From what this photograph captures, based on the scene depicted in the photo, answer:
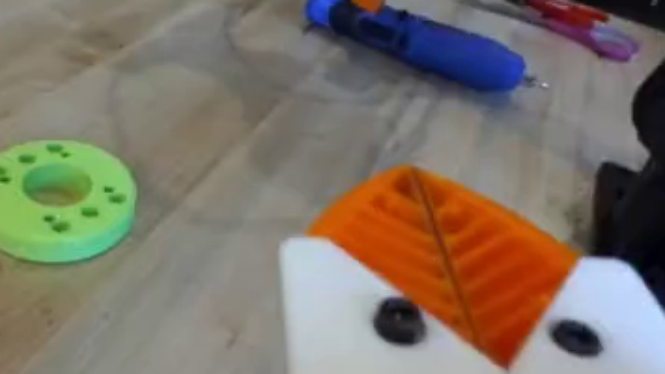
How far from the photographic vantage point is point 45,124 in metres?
0.436

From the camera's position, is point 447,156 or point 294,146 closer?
point 294,146

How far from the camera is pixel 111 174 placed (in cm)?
38.5

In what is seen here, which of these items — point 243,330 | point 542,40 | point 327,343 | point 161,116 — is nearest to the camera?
point 327,343

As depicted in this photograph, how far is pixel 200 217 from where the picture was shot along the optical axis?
16.02 inches

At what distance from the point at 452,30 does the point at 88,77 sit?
0.321m

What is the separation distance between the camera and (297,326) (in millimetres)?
114

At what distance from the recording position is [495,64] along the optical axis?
60.5 centimetres

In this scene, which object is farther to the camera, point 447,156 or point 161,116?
point 447,156

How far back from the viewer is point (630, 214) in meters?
0.464

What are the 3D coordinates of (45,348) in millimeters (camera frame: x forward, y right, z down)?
(309, -134, 76)

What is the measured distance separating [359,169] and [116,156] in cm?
17.1

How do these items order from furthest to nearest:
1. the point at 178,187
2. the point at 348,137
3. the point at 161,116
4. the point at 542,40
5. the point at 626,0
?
1. the point at 626,0
2. the point at 542,40
3. the point at 348,137
4. the point at 161,116
5. the point at 178,187

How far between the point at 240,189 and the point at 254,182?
1.5 centimetres

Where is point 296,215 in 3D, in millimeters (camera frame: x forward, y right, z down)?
(432, -24, 18)

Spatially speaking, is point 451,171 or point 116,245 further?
point 451,171

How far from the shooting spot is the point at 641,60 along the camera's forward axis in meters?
0.790

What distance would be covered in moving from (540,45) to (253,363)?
1.793 ft

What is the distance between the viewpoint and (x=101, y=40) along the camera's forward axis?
538mm

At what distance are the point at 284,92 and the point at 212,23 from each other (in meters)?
0.119

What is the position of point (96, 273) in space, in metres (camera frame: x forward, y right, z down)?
(0.352, -0.126, 0.046)

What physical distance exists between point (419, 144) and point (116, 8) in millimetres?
292

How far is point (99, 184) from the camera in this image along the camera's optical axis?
1.235 ft
